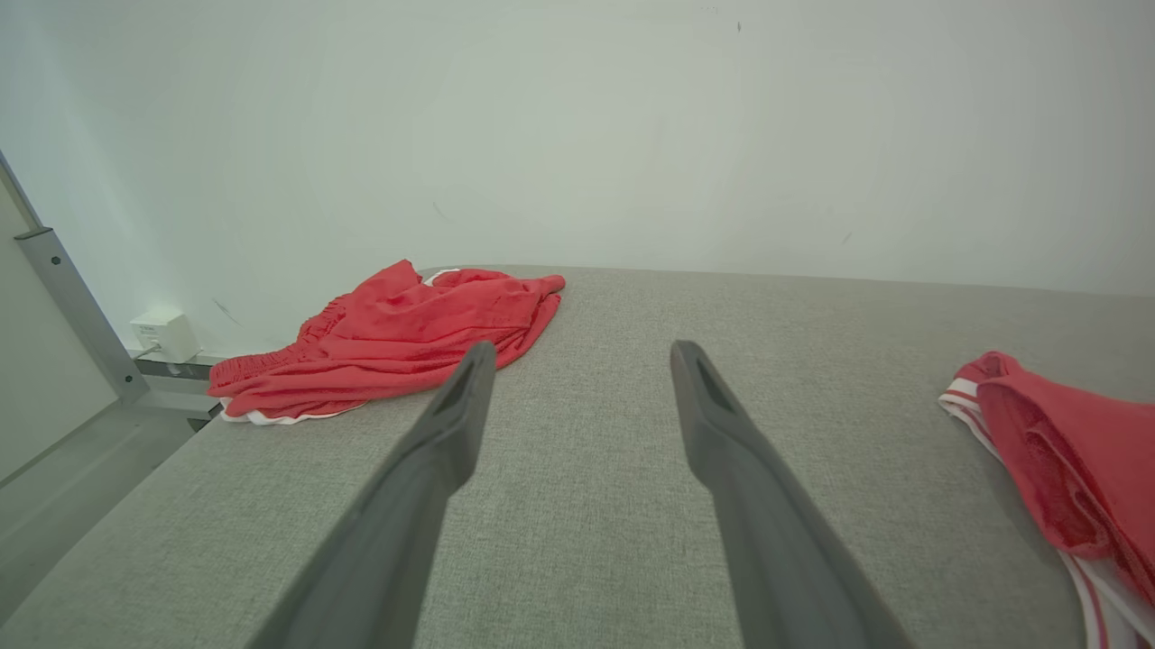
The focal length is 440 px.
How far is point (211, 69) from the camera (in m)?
0.58
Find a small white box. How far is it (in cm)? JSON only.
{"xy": [163, 333], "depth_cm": 77.6}
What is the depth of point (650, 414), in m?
0.27
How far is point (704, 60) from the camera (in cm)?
51.0
